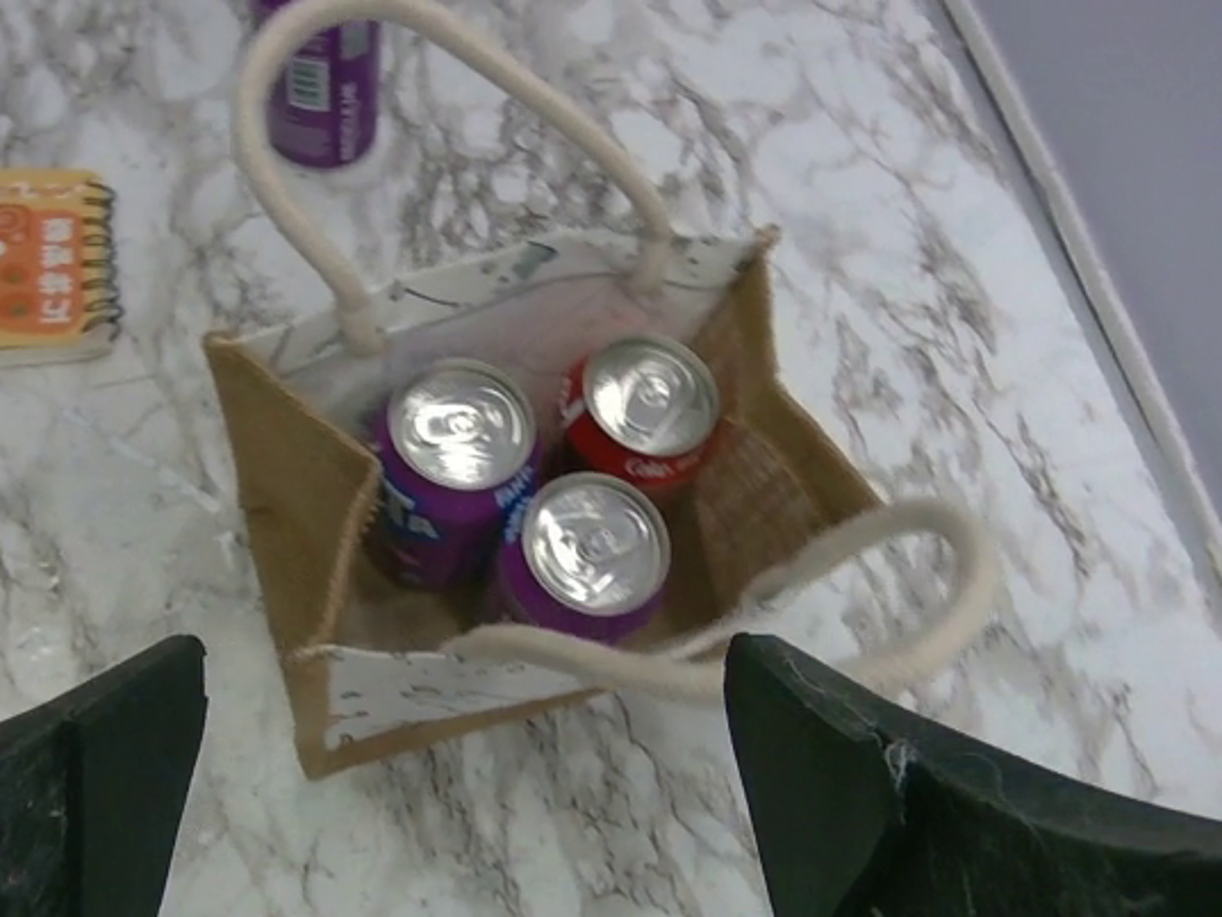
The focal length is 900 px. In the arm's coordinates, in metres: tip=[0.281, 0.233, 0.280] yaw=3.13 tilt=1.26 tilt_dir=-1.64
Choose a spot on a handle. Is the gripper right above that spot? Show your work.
Handle: pixel (481, 53)
Going straight down, the gripper lands at: (375, 803)
Error right in the picture ≈ 0.012 m
Error up in the picture ≈ 0.200 m
Picture right, in the arm's axes = (cos(yaw), sin(yaw)) = (cos(3.13), sin(3.13)) = (-1.000, 0.012)
Picture up, in the arm's axes = (-sin(yaw), cos(yaw)) = (-0.012, -1.000)
Move = error right · picture right + error up · picture up = 0.012 · (-1.000, 0.012) + 0.200 · (-0.012, -1.000) = (-0.014, -0.200) m
New position = tip + move = (0.281, 0.233) + (-0.014, -0.200) = (0.267, 0.033) m
Length of the move = √((-0.014)² + (-0.200)²) = 0.200 m
Lined up (within 0.02 m)? 0.200 ≥ 0.02, so no
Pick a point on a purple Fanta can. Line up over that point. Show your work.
Purple Fanta can: pixel (324, 98)
Going straight down, the gripper lands at: (375, 803)
Error right in the picture ≈ -0.043 m
Error up in the picture ≈ 0.333 m
Picture right, in the arm's axes = (cos(yaw), sin(yaw)) = (cos(3.13), sin(3.13)) = (-1.000, 0.012)
Picture up, in the arm's axes = (-sin(yaw), cos(yaw)) = (-0.012, -1.000)
Move = error right · picture right + error up · picture up = -0.043 · (-1.000, 0.012) + 0.333 · (-0.012, -1.000) = (0.039, -0.334) m
New position = tip + move = (0.281, 0.233) + (0.039, -0.334) = (0.320, -0.101) m
Length of the move = √(0.039² + (-0.334)²) = 0.336 m
Lined up to begin with (within 0.02 m)? 0.336 ≥ 0.02, so no
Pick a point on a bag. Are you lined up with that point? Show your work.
Bag: pixel (390, 667)
Going straight down, the gripper lands at: (375, 803)
Error right in the picture ≈ -0.005 m
Error up in the picture ≈ 0.025 m
Picture right, in the arm's axes = (cos(yaw), sin(yaw)) = (cos(3.13), sin(3.13)) = (-1.000, 0.012)
Picture up, in the arm's axes = (-sin(yaw), cos(yaw)) = (-0.012, -1.000)
Move = error right · picture right + error up · picture up = -0.005 · (-1.000, 0.012) + 0.025 · (-0.012, -1.000) = (0.005, -0.025) m
New position = tip + move = (0.281, 0.233) + (0.005, -0.025) = (0.286, 0.208) m
Length of the move = √(0.005² + (-0.025)²) = 0.025 m
Lined up (within 0.02 m)? 0.025 ≥ 0.02, so no
